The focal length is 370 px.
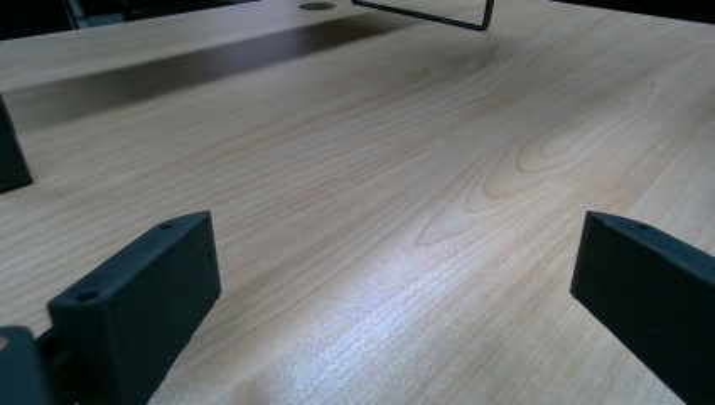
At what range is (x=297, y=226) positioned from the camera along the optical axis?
0.227 m

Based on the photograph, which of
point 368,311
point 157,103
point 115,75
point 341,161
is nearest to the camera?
point 368,311

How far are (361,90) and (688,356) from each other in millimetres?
362

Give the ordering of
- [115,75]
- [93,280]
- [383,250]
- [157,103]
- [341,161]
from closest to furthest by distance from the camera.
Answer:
1. [93,280]
2. [383,250]
3. [341,161]
4. [157,103]
5. [115,75]

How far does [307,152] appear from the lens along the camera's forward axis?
11.64 inches

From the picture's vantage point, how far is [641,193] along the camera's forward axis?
0.829 feet

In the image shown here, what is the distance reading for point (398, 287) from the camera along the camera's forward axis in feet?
0.626

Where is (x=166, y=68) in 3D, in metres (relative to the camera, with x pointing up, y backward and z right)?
(0.166, -0.449, -0.236)

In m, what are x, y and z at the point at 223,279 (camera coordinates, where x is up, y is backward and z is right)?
(-0.041, -0.195, -0.072)

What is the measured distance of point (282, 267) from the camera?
7.94 inches

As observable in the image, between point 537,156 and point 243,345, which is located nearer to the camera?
point 243,345

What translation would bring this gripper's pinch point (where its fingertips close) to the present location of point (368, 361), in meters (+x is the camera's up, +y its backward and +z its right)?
(-0.062, -0.046, -0.005)

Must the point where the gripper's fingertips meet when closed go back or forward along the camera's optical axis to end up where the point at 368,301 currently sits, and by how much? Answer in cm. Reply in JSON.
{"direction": "forward", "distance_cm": 7.1}

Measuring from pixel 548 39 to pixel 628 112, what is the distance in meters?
0.247

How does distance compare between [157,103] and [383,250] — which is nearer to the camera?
[383,250]

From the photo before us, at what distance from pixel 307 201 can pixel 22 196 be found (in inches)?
7.80

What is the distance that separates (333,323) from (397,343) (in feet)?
0.104

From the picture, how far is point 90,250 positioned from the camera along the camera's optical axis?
0.212m

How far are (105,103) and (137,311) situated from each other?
1.290 feet

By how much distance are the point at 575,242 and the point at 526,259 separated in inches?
1.43

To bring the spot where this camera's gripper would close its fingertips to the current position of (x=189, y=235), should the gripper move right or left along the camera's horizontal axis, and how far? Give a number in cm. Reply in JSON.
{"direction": "left", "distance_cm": 4.7}

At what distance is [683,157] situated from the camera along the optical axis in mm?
288

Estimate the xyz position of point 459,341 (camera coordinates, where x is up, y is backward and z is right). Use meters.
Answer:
(-0.064, -0.167, 0.047)

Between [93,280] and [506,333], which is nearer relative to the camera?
[93,280]

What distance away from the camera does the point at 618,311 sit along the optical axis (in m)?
0.082

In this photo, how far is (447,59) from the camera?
1.538 feet

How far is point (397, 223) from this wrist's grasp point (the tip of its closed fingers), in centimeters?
11.7
